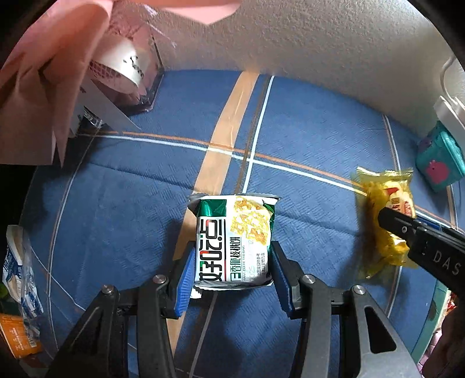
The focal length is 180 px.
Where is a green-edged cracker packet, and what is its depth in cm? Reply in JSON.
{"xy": [234, 226], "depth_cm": 9.6}
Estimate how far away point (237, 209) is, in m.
0.101
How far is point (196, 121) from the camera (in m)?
0.166
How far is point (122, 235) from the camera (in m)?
0.134
